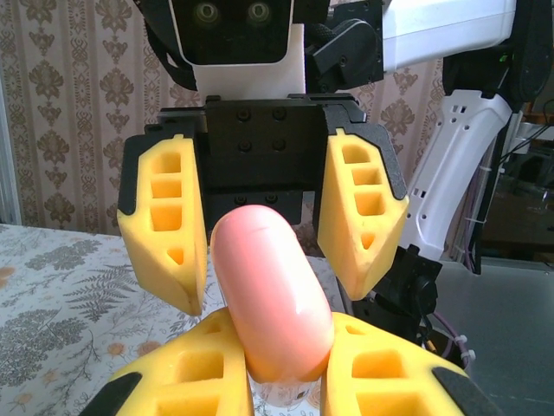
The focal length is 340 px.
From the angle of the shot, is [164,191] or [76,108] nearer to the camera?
[164,191]

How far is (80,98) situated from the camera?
676 millimetres

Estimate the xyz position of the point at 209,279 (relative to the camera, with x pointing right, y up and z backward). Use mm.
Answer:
(-119, -120, -572)

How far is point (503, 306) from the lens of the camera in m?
0.595

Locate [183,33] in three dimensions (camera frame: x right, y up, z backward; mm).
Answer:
(-35, 63, -120)

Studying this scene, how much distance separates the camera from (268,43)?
0.420 ft

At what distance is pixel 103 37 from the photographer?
638 millimetres

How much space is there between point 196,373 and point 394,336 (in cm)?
4.3

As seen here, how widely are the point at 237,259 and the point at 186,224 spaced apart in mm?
43

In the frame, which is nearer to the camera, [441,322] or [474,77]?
[474,77]

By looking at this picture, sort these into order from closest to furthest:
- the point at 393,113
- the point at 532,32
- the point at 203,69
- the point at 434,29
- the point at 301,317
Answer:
the point at 301,317
the point at 203,69
the point at 434,29
the point at 532,32
the point at 393,113

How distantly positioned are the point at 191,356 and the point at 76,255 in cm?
64.0

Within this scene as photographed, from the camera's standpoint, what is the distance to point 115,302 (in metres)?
0.487

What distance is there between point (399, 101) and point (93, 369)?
0.663m

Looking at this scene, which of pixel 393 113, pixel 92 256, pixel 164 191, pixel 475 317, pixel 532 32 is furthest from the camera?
pixel 393 113

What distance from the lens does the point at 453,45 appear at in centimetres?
31.1

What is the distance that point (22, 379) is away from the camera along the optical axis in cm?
34.9

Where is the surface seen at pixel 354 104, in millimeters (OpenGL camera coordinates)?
(35, 48, -157)

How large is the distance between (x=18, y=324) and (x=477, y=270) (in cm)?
79.4

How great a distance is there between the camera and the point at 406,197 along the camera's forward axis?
0.126 metres

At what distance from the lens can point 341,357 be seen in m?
0.066

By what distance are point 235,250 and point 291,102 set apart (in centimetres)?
9.8
